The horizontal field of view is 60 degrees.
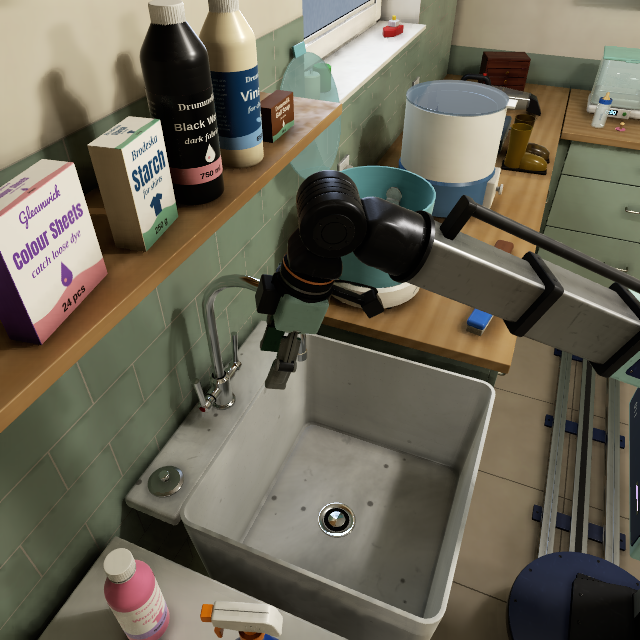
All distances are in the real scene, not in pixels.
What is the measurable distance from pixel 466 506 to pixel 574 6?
252.0cm

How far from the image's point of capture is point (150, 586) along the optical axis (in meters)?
0.774

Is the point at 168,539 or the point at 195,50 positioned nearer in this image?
the point at 195,50

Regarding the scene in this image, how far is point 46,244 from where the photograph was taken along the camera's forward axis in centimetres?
50.5

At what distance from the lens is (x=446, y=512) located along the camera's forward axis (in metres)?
1.341

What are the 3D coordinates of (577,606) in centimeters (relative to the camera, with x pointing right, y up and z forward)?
(68.0, -75.6, 145.5)

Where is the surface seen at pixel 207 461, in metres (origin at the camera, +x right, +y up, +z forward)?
(-0.222, -0.279, 1.086)

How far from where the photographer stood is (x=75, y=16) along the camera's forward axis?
2.203ft

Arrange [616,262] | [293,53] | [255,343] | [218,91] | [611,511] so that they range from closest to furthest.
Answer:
[218,91]
[293,53]
[255,343]
[611,511]
[616,262]

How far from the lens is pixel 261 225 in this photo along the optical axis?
1.294m

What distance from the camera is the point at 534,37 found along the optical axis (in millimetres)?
2675

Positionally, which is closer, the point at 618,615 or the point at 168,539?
the point at 168,539

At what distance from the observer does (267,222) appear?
132.3 centimetres

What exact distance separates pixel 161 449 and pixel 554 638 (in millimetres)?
1115

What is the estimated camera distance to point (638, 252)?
251.3cm

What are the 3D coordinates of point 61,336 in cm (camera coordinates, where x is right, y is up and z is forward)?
(-24.9, -1.6, 53.0)

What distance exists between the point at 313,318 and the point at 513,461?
174.1cm

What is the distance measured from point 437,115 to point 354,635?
1.312 m

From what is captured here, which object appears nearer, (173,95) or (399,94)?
(173,95)

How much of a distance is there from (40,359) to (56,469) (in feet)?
1.359

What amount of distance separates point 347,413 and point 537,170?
1190 mm

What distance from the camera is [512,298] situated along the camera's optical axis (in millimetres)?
641

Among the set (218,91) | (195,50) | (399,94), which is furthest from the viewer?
(399,94)
